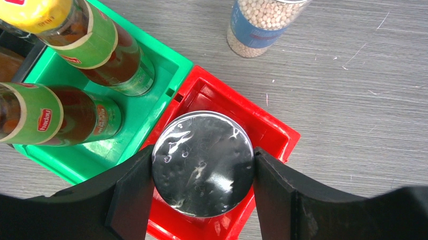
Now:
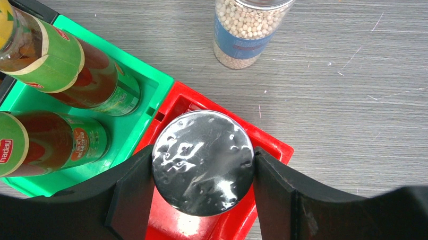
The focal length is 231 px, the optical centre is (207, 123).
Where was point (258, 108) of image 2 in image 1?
[266, 96]
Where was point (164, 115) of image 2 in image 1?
[183, 96]
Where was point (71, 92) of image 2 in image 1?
[100, 70]
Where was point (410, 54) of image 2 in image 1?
[410, 54]
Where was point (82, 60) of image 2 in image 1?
[116, 39]
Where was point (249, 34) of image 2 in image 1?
[268, 25]
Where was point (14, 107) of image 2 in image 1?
[39, 80]
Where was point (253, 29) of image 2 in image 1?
[272, 20]
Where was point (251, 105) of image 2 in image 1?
[259, 92]
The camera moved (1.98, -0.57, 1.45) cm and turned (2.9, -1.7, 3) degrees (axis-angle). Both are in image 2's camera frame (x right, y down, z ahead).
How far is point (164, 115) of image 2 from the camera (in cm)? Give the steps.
In image 1: (183, 96)
Lens distortion: small
With the camera's turn undone = (183, 96) rotated by (-2.9, 1.7, -3) degrees = (189, 109)
Disparity in x = 189 - 164 = 25 px
Pixels from centre = 189 - 207 = -18 px
Depth = (focal length * move right - pixels from centre * move ahead) / disparity = (231 * 1.98 - (-18) * 1.45) / 25 = (457.38 - (-26.1)) / 25 = 483.48 / 25 = 19.3 cm
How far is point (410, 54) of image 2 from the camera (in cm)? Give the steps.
In image 1: (410, 54)
Lens distortion: small
With the camera's turn undone = (410, 54) rotated by (-2.9, 1.7, -3) degrees = (416, 54)
Disparity in x = 416 - 410 = 6 px, too small to triangulate
Depth ≈ 28.0 cm
